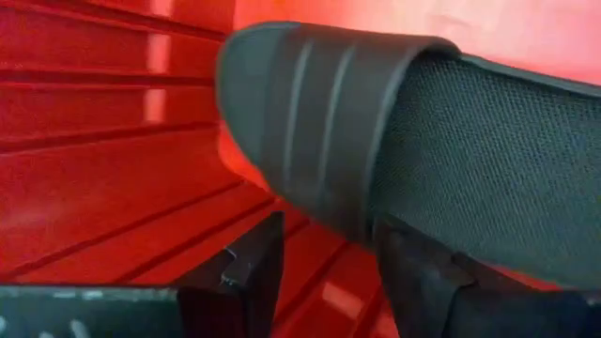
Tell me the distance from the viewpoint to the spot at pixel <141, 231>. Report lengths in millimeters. 166
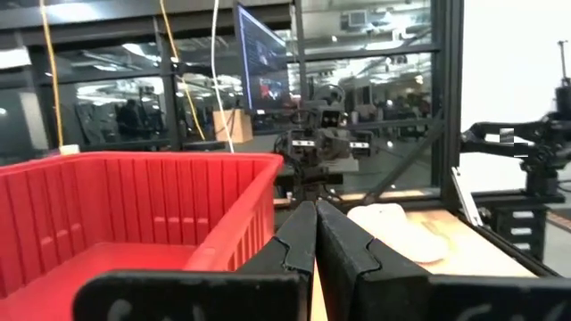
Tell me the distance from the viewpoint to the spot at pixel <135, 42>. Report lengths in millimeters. 3956
